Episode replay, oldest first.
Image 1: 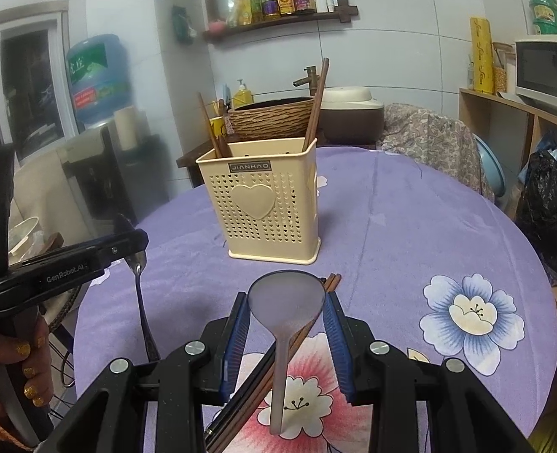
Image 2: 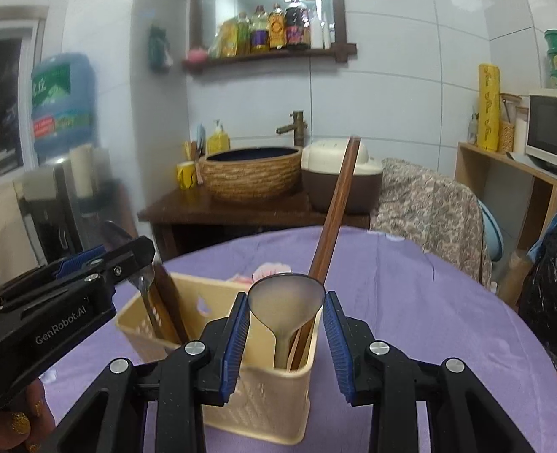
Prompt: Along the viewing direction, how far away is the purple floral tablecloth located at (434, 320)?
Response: 31.1 cm

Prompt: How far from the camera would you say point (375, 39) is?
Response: 83.3 cm

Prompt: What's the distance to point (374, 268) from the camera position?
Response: 43.6 cm

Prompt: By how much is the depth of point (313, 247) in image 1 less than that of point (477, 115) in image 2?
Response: 46.4 cm

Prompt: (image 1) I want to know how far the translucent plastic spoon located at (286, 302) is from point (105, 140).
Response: 100.7 cm

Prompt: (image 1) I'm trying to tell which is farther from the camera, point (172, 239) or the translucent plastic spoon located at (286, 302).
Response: Point (172, 239)

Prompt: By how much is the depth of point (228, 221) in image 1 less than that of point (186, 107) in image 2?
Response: 75.1 cm

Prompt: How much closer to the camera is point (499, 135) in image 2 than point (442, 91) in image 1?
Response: 26.0 cm

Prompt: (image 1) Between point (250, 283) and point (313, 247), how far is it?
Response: 9.6 cm

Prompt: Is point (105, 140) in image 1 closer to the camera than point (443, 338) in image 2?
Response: No

